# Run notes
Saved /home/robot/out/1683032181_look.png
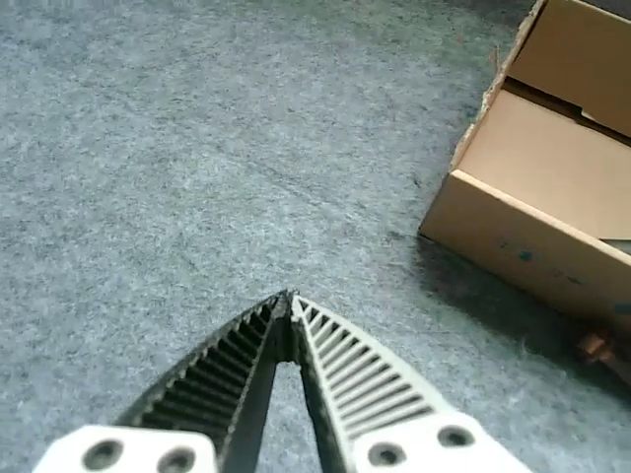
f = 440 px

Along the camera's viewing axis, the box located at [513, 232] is 187 mm out.
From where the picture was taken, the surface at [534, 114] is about 270 mm away.
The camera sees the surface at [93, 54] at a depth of 275 mm.
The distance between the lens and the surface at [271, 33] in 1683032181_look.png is 295 mm.
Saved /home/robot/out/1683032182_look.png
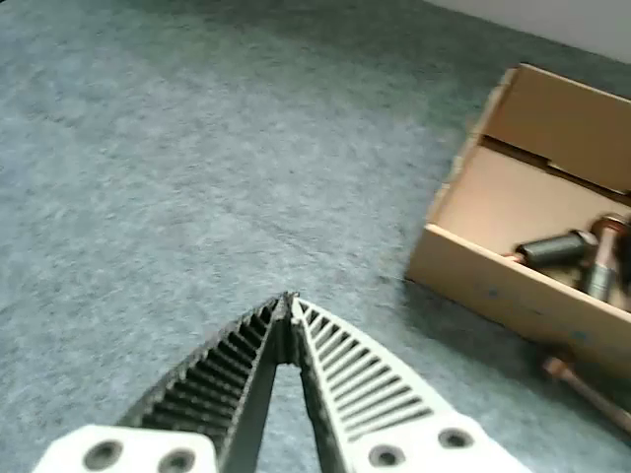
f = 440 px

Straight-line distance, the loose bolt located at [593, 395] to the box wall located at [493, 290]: 73 mm.
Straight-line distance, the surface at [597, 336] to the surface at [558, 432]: 50 mm.
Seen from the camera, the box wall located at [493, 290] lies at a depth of 221 mm.
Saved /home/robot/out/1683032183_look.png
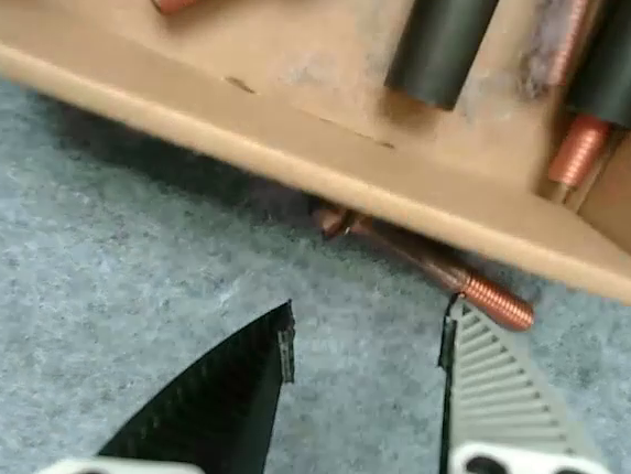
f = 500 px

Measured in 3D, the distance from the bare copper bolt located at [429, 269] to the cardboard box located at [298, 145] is 62 mm.
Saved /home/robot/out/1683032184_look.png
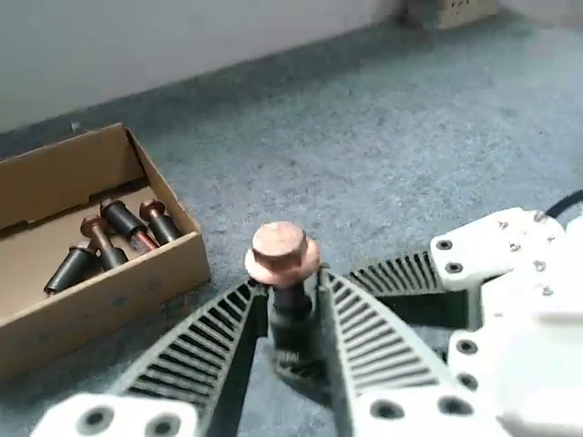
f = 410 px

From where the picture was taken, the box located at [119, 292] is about 250 mm away.
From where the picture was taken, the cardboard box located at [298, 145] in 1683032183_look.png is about 92 mm away.
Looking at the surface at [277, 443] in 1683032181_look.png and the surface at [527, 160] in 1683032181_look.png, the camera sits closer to the surface at [277, 443] in 1683032181_look.png.
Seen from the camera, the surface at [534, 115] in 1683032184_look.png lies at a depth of 433 mm.
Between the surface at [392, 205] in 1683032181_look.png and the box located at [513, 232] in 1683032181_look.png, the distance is 65 mm.
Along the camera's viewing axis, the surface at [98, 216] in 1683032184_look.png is 317 mm out.
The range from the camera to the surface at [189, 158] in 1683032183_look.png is 135 mm.
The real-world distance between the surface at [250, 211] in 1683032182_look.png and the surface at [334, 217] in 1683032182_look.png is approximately 53 mm.
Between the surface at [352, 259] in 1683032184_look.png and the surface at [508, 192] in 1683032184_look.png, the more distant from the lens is the surface at [508, 192] in 1683032184_look.png.
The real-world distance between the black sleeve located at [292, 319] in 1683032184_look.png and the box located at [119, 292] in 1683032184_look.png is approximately 158 mm.
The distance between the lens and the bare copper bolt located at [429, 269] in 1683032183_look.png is 136 mm.
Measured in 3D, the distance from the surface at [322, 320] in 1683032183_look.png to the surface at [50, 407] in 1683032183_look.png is 95 mm.
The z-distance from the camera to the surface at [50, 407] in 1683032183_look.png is 163 mm.
